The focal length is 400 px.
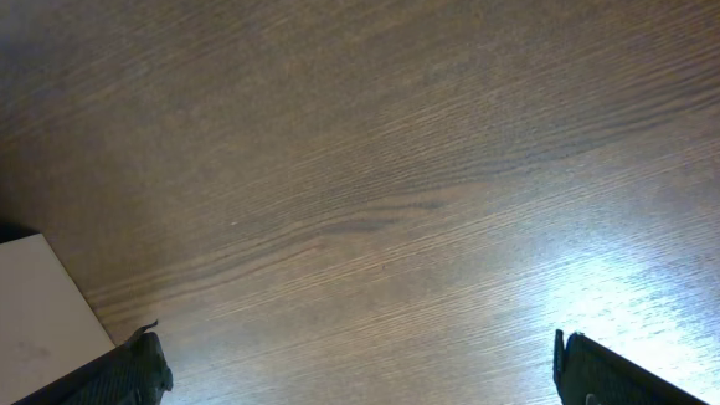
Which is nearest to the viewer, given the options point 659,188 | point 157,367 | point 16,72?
point 157,367

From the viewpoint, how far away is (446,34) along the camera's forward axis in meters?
0.284

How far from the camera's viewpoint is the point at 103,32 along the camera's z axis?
31.5cm

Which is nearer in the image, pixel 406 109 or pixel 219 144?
pixel 406 109

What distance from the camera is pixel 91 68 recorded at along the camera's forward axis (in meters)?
0.322

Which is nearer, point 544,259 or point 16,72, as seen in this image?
point 544,259

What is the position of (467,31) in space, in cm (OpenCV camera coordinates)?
(7.6, -12.0, 28.2)

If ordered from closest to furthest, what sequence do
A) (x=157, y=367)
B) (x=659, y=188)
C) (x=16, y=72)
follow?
1. (x=157, y=367)
2. (x=659, y=188)
3. (x=16, y=72)

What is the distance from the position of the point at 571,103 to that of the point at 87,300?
43.3 centimetres

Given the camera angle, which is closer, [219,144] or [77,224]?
[219,144]

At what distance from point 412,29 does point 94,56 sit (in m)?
0.250

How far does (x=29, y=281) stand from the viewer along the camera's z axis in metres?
0.321

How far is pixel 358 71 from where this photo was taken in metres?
0.296

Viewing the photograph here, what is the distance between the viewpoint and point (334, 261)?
1.069 ft

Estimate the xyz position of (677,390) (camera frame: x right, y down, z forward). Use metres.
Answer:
(0.053, 0.032, 0.066)

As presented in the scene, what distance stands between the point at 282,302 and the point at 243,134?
5.55 inches

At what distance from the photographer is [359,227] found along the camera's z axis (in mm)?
318

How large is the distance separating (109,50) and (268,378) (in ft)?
0.987

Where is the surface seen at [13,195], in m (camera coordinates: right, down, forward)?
(-0.303, -0.006, 0.352)

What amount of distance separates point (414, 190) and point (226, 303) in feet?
0.612

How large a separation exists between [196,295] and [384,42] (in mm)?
257

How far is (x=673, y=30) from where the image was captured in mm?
266

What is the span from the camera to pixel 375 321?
13.03 inches
